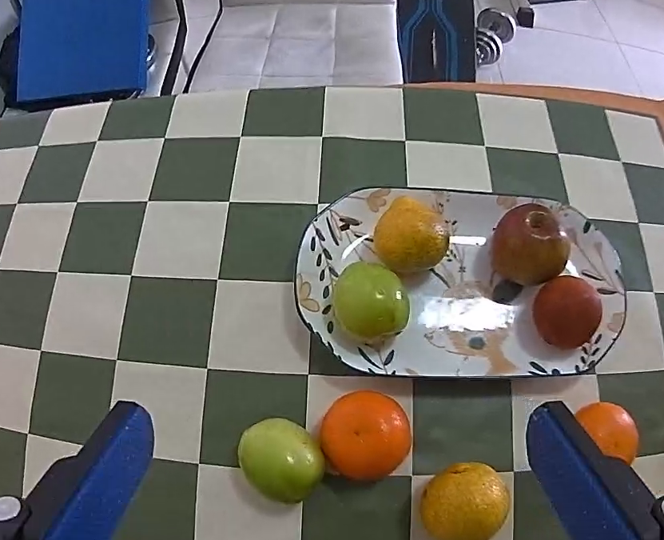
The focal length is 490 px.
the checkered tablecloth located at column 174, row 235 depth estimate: 16.3 inches
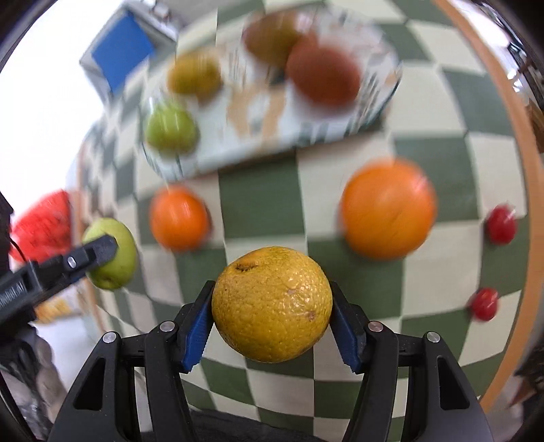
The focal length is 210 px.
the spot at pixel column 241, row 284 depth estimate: 3.2 inches
